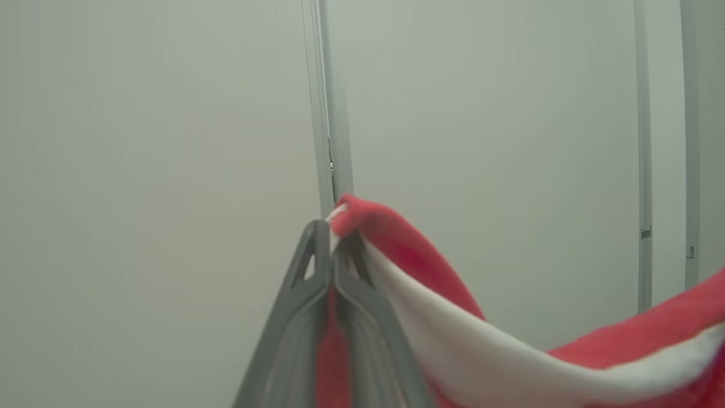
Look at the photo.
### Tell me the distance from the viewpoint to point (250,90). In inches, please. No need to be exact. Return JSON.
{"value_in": 25}

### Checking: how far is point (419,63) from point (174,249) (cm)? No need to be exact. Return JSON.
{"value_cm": 60}

